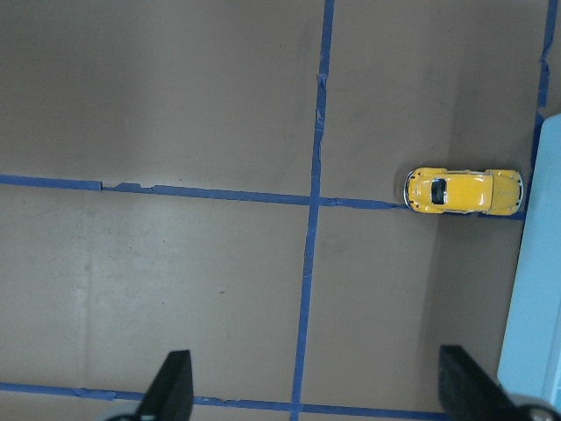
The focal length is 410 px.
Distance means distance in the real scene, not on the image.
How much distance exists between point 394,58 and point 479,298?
0.282 metres

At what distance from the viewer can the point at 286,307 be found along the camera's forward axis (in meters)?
0.459

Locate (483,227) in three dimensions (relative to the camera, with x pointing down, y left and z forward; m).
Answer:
(0.019, -0.223, 0.453)

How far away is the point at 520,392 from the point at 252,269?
1.003ft

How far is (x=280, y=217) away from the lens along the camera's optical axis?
44.8 centimetres

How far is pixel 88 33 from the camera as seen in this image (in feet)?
1.392

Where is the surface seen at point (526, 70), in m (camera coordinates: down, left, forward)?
(-0.149, -0.260, 0.432)

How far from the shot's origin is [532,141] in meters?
0.442

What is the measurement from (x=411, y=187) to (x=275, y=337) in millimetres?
224

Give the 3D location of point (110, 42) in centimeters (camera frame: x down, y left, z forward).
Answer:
(-17.6, 18.0, 42.5)

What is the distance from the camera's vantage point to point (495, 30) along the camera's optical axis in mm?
427

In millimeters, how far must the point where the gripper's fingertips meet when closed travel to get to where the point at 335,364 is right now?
333

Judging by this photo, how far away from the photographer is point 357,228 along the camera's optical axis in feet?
1.478

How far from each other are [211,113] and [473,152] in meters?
0.286

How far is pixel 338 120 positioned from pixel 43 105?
1.033 feet

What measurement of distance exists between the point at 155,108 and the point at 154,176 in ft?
0.238

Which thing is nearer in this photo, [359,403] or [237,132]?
[237,132]

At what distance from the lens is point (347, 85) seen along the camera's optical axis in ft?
1.419

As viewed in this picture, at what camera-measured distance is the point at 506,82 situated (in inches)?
17.09

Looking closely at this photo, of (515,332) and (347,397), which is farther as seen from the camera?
(347,397)

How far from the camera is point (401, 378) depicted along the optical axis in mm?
470

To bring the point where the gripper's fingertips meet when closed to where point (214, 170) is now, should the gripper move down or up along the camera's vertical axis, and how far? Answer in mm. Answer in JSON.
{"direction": "up", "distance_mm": 101}

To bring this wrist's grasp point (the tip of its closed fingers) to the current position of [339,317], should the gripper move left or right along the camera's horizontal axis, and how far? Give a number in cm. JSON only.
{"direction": "right", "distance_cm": 5.3}

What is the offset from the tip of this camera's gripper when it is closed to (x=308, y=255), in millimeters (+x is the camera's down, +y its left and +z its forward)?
(-8, -17, 293)
